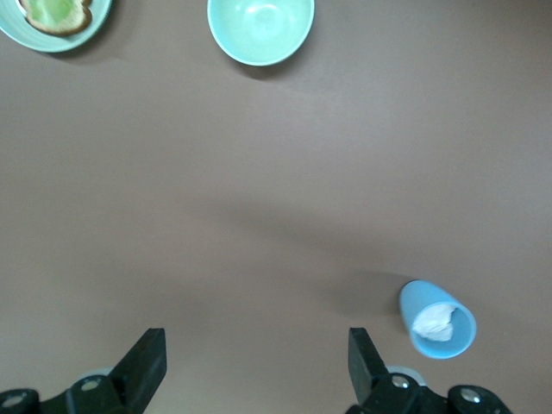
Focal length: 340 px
<question>What's the camera depth reading for the spot at (269,211)? A rough figure will do.</question>
<answer>The depth is 20 inches.</answer>
<question>What's the camera depth reading for the spot at (260,197)? A rough figure will do.</question>
<answer>The depth is 20 inches.</answer>
<question>What's the camera depth reading for the spot at (215,304)? A rough figure will do.</question>
<answer>The depth is 22 inches.</answer>
<question>What's the camera depth reading for the spot at (495,234)? A rough figure will do.</question>
<answer>The depth is 19 inches.</answer>
<question>What's the camera depth reading for the spot at (160,278)? A rough figure will do.</question>
<answer>The depth is 22 inches.</answer>
